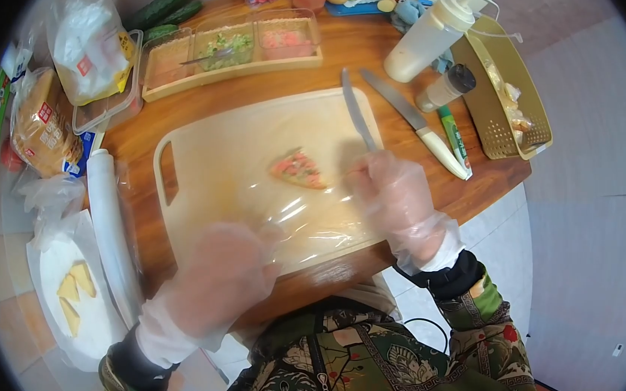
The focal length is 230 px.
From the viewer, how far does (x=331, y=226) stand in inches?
12.14

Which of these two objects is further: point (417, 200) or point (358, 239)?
point (358, 239)

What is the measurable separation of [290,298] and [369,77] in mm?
359

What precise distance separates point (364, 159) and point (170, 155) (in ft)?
0.87

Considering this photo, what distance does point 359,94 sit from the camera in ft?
1.08

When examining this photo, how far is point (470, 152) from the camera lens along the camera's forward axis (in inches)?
14.75

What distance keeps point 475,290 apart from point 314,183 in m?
0.25

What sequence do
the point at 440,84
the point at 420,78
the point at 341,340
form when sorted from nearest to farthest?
the point at 341,340, the point at 440,84, the point at 420,78

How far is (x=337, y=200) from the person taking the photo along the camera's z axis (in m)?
0.31

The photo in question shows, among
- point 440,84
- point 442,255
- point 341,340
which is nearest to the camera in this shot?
point 442,255

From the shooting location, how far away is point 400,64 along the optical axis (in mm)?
305

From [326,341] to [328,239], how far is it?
0.14 metres

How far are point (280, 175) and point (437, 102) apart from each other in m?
0.26

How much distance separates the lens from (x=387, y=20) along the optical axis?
1.181ft

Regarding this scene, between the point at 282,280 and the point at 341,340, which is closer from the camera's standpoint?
the point at 341,340

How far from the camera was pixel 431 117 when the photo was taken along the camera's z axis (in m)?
0.35

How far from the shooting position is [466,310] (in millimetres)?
222

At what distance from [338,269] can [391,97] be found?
0.932 feet

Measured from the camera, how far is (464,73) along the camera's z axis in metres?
0.24

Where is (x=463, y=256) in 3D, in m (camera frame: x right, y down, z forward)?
(0.181, 0.072, 0.227)

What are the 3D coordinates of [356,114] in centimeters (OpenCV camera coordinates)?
(6.4, -12.1, 32.6)

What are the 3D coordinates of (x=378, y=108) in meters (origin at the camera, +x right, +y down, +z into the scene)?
(0.101, -0.138, 0.334)

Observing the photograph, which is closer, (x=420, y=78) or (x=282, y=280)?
(x=282, y=280)
